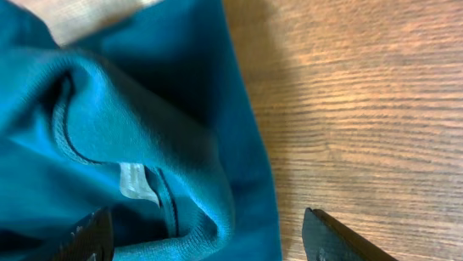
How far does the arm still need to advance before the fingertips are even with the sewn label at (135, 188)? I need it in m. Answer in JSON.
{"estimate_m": 0.048}

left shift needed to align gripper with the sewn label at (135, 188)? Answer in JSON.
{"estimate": true}

